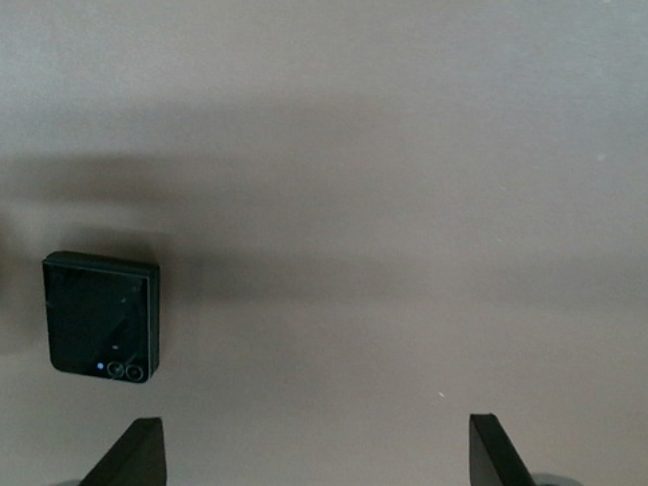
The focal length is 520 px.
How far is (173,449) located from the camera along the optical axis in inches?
15.19

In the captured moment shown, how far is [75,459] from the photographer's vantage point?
1.318 feet

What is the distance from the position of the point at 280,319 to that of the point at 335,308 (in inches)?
1.47

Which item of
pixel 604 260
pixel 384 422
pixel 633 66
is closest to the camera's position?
pixel 633 66

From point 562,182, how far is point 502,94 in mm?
62

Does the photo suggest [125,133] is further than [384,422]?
No

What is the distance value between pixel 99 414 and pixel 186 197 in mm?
182

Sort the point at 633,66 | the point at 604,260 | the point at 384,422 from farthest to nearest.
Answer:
the point at 384,422 → the point at 604,260 → the point at 633,66

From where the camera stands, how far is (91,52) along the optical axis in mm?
308

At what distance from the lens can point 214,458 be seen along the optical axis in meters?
0.383

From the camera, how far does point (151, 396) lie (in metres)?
0.375

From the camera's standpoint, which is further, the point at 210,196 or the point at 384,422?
the point at 384,422

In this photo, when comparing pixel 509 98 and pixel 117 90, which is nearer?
pixel 509 98

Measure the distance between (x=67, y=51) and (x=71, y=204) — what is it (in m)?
0.093

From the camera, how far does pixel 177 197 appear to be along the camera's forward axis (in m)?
0.327

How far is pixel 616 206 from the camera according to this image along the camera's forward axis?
0.291 meters

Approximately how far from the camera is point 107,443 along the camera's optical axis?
0.393 m

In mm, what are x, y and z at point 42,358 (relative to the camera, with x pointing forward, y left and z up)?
(377, 200, -82)

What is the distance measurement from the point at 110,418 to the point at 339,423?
6.62 inches

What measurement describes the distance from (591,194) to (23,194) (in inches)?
13.84

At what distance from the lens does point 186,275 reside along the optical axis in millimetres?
342

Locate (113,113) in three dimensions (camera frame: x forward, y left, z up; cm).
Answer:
(31.7, 12.7, 7.8)

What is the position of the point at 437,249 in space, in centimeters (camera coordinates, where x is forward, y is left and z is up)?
(31.4, -6.9, -0.4)
